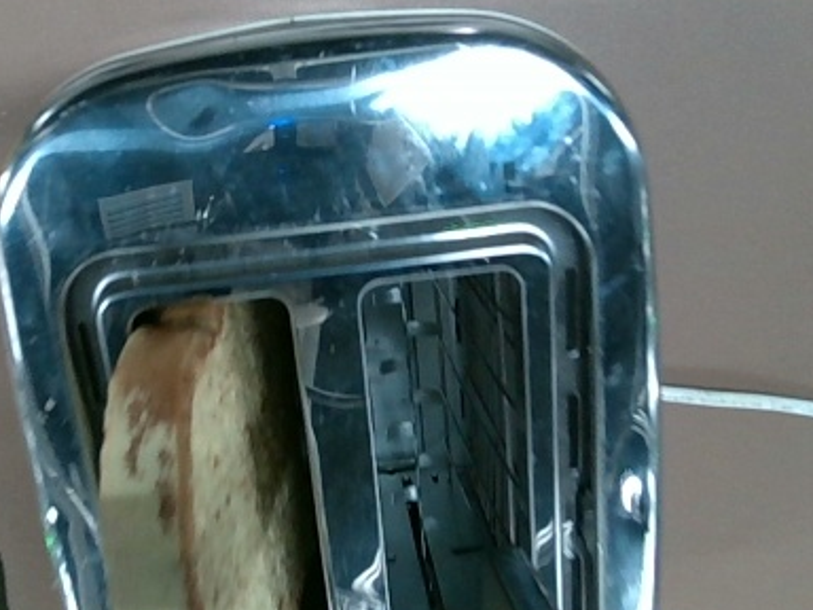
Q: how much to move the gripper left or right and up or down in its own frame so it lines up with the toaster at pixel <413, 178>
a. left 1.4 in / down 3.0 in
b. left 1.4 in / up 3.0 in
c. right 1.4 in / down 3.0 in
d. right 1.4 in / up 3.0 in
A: d. right 1.4 in / up 3.0 in
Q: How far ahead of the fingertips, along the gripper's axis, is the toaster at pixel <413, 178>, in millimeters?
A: 18 mm
